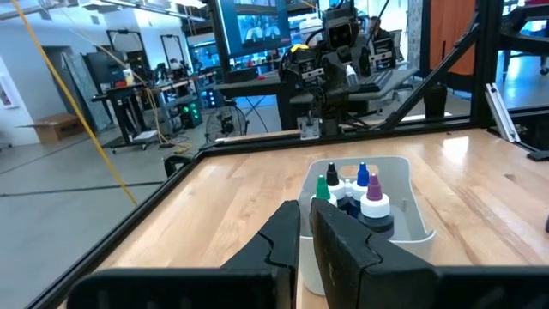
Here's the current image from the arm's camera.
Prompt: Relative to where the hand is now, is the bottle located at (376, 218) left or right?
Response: My answer: right.

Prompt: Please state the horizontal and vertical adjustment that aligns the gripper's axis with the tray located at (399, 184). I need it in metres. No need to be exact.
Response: Aligning the claw with the tray located at (399, 184) in the tool frame takes 0.17 m right and 0.12 m down.

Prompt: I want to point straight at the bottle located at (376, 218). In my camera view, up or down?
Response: Head down to aim at the bottle located at (376, 218).

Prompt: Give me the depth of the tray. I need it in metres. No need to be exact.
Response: About 0.40 m.

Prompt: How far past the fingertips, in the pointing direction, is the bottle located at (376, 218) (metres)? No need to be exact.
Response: 0.14 m.

